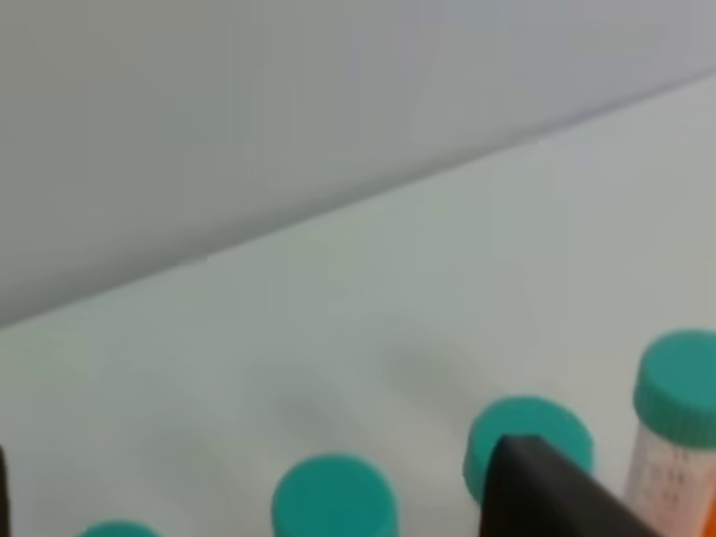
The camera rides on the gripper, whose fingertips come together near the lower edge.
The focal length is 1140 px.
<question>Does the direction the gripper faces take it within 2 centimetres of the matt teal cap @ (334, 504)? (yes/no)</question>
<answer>no</answer>
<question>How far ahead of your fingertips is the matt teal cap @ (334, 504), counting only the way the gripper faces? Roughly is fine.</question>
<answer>4 centimetres</answer>
